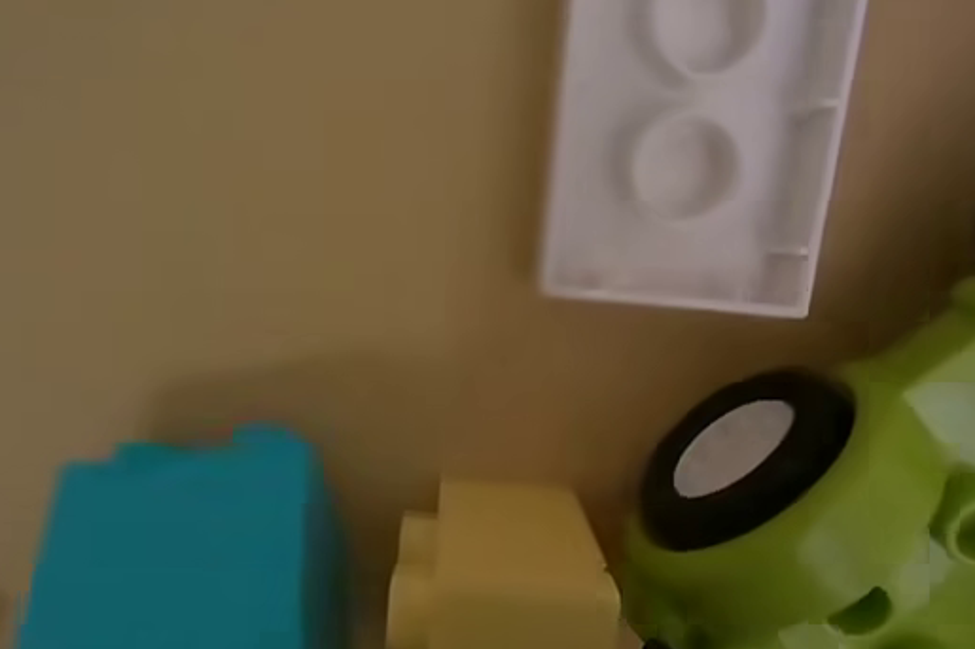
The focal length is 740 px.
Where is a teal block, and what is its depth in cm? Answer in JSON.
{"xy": [180, 574], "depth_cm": 8.2}
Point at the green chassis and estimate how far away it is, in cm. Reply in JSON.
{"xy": [900, 621], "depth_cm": 8.4}
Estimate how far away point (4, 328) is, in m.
0.10
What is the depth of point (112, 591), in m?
0.08
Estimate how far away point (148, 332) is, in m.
0.10
